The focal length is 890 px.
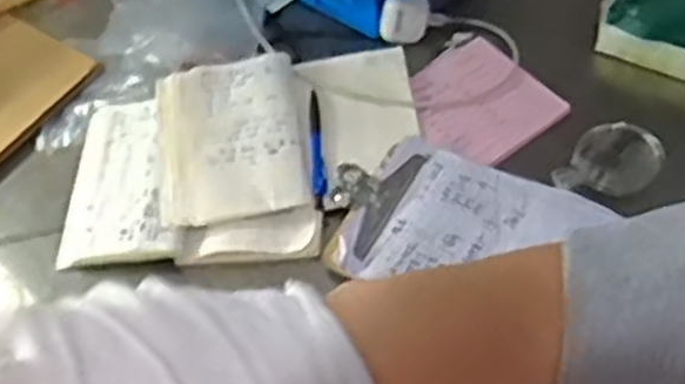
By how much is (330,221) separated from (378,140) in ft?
0.30

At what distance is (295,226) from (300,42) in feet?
0.78

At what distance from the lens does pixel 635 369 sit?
0.32 m

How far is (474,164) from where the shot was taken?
77.6cm

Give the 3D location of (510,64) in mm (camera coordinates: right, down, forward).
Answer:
(159, -121, 836)

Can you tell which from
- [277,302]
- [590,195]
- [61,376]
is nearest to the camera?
[61,376]

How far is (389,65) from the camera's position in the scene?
84.4 centimetres

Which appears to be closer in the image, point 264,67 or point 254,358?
point 254,358

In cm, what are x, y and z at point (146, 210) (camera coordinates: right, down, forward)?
(-16.9, 1.6, 77.8)

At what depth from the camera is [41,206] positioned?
2.702 ft

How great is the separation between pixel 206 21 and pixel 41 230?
260 millimetres

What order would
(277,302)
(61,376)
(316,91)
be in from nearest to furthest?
1. (61,376)
2. (277,302)
3. (316,91)

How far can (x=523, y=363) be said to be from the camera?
0.32 meters

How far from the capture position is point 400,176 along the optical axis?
0.78 m

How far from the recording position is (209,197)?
30.32 inches

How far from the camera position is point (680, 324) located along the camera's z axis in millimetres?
309

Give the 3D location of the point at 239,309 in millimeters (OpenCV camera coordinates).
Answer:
(-35, 40, 304)

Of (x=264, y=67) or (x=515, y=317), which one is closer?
(x=515, y=317)

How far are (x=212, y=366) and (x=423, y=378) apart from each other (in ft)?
0.26

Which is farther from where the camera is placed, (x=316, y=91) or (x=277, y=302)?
(x=316, y=91)

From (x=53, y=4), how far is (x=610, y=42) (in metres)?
0.59

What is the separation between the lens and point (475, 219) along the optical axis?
0.75 m

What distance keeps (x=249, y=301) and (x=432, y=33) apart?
626 millimetres
